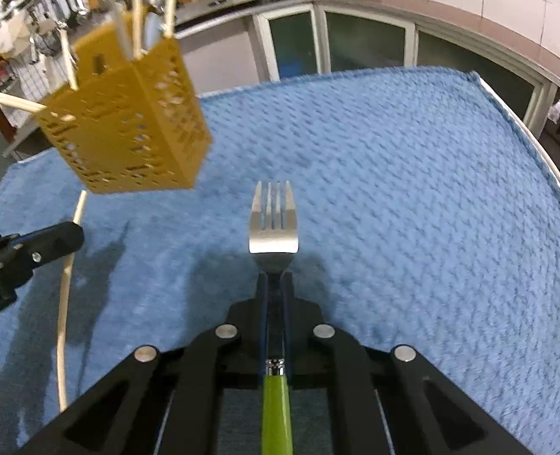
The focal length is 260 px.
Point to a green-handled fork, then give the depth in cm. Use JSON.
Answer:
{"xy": [273, 226], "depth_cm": 12.9}

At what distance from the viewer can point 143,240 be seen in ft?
0.687

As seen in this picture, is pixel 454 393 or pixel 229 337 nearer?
pixel 454 393

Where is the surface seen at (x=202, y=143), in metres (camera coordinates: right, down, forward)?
(-0.080, -0.086, 0.255)

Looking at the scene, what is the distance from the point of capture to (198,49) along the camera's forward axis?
877 millimetres

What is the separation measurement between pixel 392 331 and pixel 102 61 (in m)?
0.347

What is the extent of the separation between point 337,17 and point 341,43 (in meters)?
0.138

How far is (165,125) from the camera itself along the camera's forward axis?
0.188m

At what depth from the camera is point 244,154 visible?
25.1 centimetres

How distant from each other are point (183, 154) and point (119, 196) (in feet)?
0.321

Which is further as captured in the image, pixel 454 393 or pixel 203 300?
pixel 203 300

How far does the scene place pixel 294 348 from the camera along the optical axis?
7.8 cm

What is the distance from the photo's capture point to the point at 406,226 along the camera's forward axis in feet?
0.600

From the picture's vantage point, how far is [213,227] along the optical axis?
0.206 metres

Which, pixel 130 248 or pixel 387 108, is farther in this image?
pixel 387 108

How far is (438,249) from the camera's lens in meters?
0.168

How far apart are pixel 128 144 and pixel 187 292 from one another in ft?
0.444

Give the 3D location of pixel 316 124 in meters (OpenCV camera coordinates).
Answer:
(0.039, -0.108, 0.261)
